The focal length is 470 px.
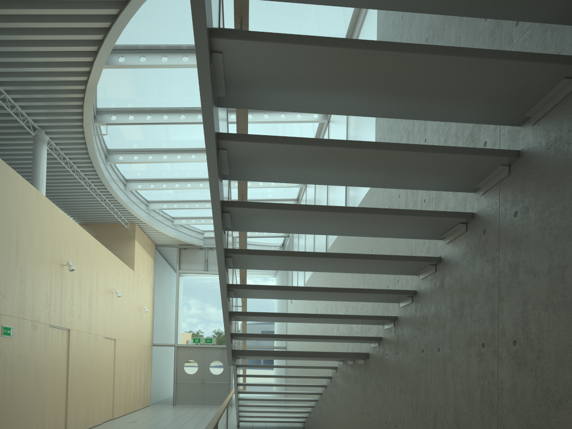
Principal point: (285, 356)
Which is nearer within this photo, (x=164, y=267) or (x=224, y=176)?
(x=224, y=176)

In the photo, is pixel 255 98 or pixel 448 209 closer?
pixel 255 98

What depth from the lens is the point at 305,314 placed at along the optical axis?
4.24 metres

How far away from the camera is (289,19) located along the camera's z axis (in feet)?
20.6

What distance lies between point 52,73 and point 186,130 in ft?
10.2

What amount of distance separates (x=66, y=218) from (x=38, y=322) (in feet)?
7.31

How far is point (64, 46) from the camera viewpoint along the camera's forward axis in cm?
586

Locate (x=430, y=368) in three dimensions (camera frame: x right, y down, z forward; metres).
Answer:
(1.06, 0.09, 3.48)

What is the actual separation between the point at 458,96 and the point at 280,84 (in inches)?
31.7

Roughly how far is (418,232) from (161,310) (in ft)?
48.0

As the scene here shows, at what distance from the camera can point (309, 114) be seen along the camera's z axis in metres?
8.67

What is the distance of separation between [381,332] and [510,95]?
283 cm

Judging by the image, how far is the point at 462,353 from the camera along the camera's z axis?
9.77 ft

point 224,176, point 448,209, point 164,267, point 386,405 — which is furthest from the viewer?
point 164,267

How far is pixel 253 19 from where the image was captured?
625 cm

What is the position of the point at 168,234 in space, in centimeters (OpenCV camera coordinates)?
(-372, -387, 1510)

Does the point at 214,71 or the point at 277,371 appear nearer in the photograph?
the point at 214,71

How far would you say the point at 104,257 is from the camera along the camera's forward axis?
10.9m

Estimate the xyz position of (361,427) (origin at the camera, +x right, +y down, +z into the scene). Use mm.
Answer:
(882, 834, 5568)

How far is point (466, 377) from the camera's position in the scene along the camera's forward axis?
2.91 m

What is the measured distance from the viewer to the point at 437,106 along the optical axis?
222 centimetres

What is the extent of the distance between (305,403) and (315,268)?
7572mm

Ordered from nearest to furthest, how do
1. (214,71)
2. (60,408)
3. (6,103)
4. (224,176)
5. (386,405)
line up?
(214,71) → (224,176) → (386,405) → (6,103) → (60,408)
